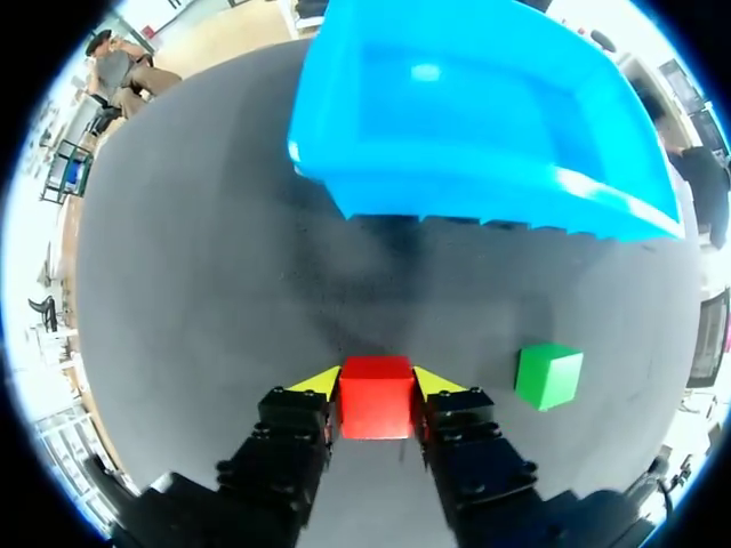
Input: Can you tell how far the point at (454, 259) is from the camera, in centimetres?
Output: 12.0 centimetres or so.
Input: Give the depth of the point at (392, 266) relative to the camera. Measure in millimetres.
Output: Maybe 121 millimetres.
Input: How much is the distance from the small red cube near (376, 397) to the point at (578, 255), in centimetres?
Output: roughly 15.4 centimetres
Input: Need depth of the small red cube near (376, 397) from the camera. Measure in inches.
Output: The depth is 3.4 inches.
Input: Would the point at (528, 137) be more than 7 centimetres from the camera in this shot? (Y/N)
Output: Y.
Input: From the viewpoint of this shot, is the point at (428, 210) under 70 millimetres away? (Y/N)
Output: N.
